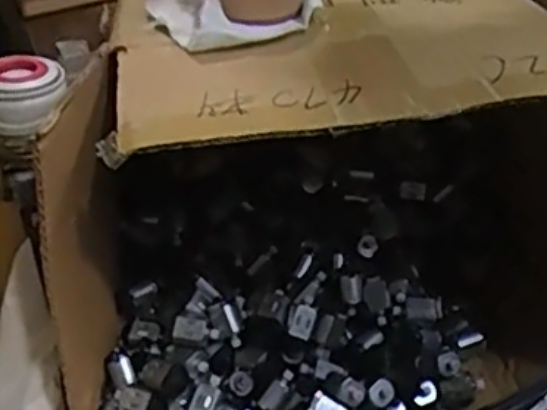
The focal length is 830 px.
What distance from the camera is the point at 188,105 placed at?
0.436 meters

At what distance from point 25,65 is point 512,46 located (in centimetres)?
27.6

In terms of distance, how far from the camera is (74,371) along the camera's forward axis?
0.483 meters

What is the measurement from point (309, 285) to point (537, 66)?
0.198 metres

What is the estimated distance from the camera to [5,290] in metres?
0.499

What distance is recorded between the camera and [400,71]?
462mm

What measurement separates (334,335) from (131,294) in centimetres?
14.4

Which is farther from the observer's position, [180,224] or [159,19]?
[180,224]

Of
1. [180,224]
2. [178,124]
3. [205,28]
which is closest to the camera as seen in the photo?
[178,124]

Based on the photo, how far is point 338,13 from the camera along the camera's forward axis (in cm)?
52.1

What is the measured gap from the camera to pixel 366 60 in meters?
0.476

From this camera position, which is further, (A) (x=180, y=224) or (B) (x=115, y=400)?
(A) (x=180, y=224)

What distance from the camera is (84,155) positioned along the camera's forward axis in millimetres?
456

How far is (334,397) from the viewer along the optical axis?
0.489 metres

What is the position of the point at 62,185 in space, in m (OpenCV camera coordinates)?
(-0.107, -0.010, 0.431)

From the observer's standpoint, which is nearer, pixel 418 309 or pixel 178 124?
pixel 178 124

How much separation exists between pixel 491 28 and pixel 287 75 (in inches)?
5.34

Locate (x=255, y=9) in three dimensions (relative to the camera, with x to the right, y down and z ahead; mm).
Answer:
(-11, -119, 505)

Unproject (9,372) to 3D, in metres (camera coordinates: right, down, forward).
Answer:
(-0.160, 0.102, 0.515)

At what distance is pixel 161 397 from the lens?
20.29 inches

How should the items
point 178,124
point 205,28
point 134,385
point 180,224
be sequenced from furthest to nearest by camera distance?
point 180,224, point 134,385, point 205,28, point 178,124

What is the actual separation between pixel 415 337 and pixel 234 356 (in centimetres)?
11.6

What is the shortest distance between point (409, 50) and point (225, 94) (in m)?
0.116
